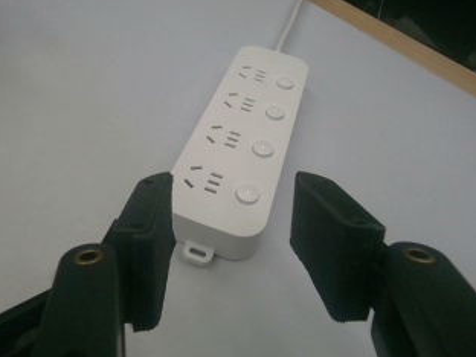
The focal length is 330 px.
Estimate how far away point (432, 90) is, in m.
0.356
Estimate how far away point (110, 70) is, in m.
0.318
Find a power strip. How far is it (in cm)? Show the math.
Location: (226, 171)
Endpoints: (186, 143), (280, 169)
Size in pixels = √((280 - 186)² + (169 - 143)²) = 98 px
Actual size ≈ 6.6 cm
Distance = focal length · actual size / size in pixels = 330 · 6.6 / 98 = 22.2 cm
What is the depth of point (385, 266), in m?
0.069
